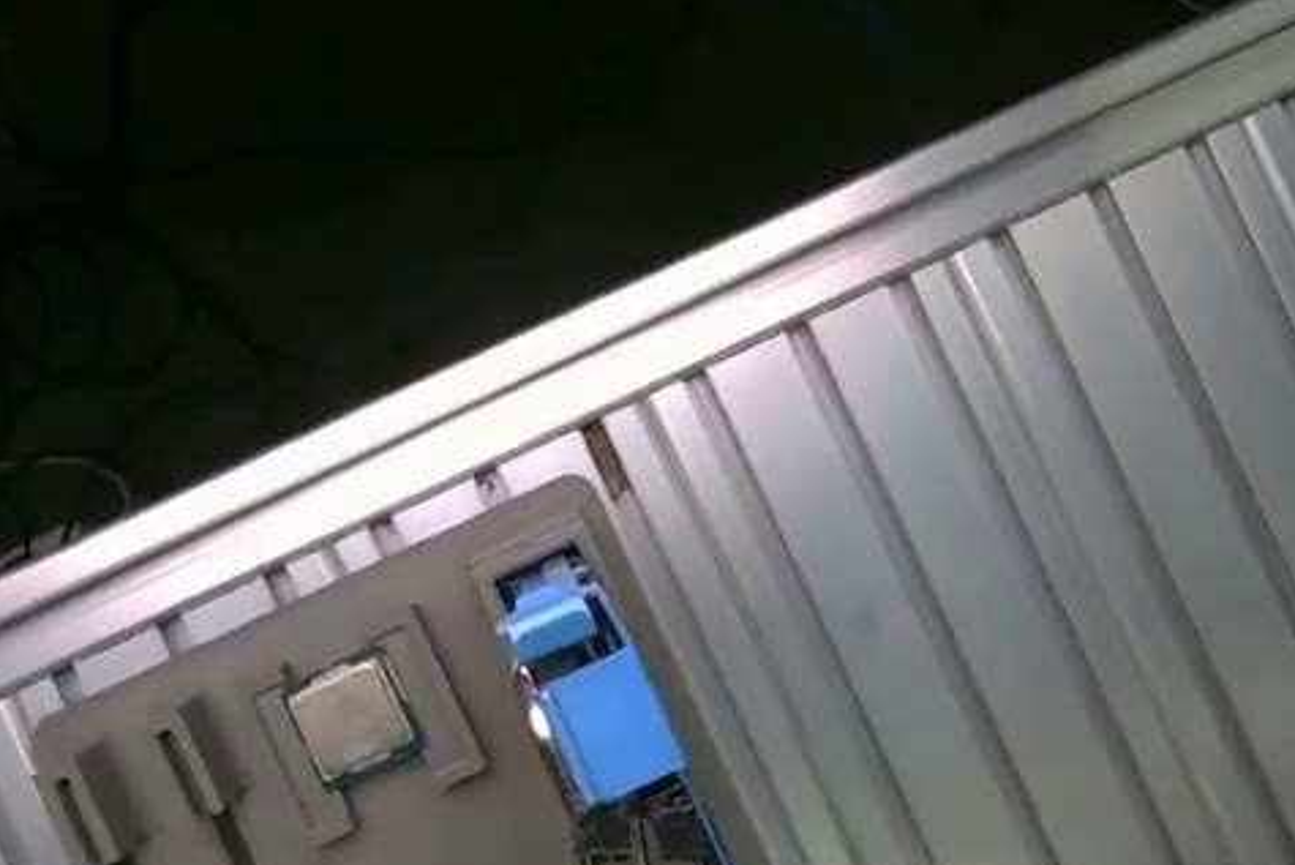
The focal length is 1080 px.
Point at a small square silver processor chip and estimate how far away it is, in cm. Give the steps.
Pixel: (353, 719)
Edge pixels: (305, 743), (400, 695)
Size in the image = √((400 - 305)² + (743 - 695)²) = 106 px
Real size ≈ 3.4 cm
Depth = focal length · real size / size in the image = 1080 · 3.4 / 106 = 34.6 cm
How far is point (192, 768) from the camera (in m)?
0.337
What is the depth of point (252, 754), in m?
0.354
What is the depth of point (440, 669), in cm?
35.0
